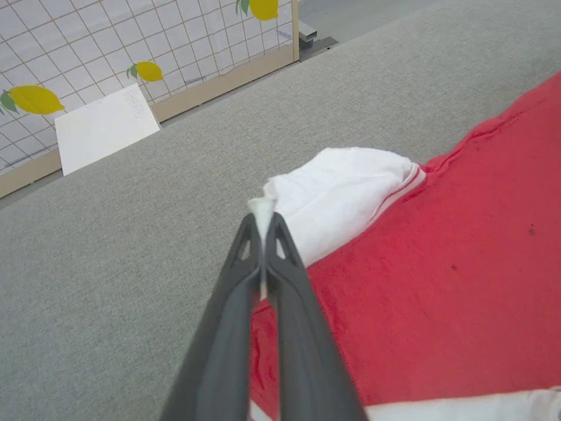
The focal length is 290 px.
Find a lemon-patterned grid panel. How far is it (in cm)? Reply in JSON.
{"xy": [19, 74], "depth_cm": 60.5}
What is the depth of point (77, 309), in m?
0.218
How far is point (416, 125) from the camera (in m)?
0.257
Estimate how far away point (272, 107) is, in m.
0.309
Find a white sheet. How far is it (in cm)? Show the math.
Location: (106, 125)
Edge pixels: (58, 147), (149, 105)
Size in the image = √((149 − 58)² + (147 − 105)²) = 100 px
Real size ≈ 22.8 cm
Distance = focal length × real size / size in the image = 290 × 22.8 / 100 = 66.1 cm
